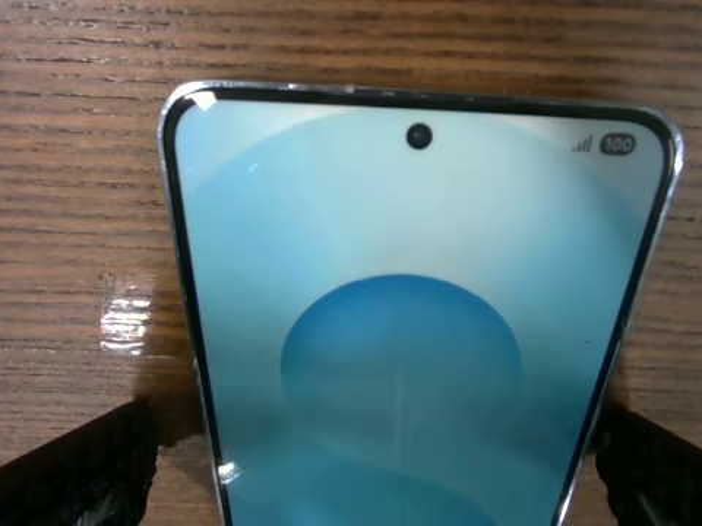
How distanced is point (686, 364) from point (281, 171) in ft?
0.28

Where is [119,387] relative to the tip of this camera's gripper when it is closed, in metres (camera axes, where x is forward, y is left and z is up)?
(0.002, 0.052, 0.009)

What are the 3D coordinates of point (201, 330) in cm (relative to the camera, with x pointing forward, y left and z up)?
(8.2, 2.5, -1.1)

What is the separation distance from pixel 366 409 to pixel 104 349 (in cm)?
5.1

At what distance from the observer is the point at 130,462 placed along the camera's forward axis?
0.09 m

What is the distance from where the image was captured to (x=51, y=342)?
0.306ft

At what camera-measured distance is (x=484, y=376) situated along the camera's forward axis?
0.08 metres

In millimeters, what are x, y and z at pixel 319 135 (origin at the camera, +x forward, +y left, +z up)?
(66, 4, 18)

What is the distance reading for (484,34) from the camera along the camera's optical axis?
64 millimetres

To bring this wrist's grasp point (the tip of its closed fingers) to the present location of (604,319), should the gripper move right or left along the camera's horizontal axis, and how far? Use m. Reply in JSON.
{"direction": "right", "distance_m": 0.036}

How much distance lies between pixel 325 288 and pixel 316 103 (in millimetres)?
28

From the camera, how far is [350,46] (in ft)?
0.22

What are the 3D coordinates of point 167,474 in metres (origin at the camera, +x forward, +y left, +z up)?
(0.107, 0.040, -0.047)

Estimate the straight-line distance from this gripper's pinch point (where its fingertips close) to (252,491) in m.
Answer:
0.03

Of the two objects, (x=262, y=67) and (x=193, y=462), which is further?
(x=193, y=462)

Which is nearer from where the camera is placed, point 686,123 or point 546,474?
point 686,123

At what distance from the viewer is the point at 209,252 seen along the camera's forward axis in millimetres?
75

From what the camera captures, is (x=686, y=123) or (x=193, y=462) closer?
(x=686, y=123)

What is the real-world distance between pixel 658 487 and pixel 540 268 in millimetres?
44

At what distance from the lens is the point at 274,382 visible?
0.278 feet

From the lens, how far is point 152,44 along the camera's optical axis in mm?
69

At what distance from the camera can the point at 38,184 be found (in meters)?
0.08

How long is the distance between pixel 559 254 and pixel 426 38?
1.48 inches
